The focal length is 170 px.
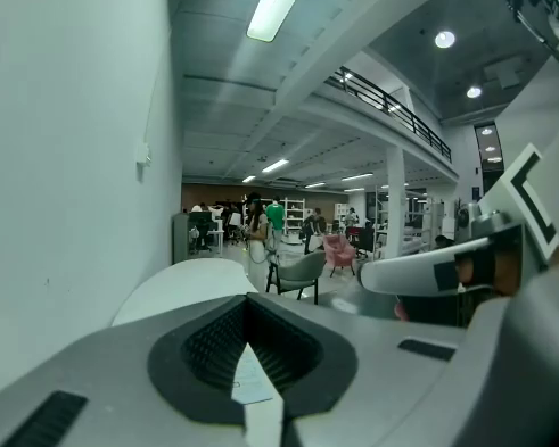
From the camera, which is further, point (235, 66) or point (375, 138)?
point (375, 138)

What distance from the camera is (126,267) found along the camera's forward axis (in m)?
0.479

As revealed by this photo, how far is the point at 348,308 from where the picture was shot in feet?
6.719

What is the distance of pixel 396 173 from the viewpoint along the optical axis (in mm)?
3013

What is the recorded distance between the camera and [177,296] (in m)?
0.572

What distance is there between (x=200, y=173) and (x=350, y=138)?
3952 mm

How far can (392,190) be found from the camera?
10.274ft

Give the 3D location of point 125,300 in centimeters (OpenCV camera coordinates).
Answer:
(-53.3, 29.7, 44.1)

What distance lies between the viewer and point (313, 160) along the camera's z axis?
4549mm

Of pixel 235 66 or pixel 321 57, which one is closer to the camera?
pixel 321 57

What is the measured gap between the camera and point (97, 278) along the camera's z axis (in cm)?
28.5

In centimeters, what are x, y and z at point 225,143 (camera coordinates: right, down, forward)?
(-111.3, -173.1, 334.4)

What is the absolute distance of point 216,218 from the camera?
4770 mm

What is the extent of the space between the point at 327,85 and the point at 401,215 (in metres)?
2.577

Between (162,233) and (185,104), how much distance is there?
1.845 m

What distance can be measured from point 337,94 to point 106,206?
9.001ft

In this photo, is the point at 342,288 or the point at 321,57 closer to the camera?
the point at 321,57

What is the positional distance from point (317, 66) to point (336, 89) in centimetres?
106.1

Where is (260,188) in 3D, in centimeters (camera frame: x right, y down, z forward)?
(-58.6, -109.8, 524.7)

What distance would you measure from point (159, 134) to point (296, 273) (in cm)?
147.6

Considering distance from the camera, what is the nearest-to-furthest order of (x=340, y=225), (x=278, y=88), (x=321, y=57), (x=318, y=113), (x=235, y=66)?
(x=321, y=57), (x=235, y=66), (x=278, y=88), (x=318, y=113), (x=340, y=225)

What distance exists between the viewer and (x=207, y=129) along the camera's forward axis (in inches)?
103.35

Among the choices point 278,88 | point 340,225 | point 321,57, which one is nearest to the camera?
point 321,57
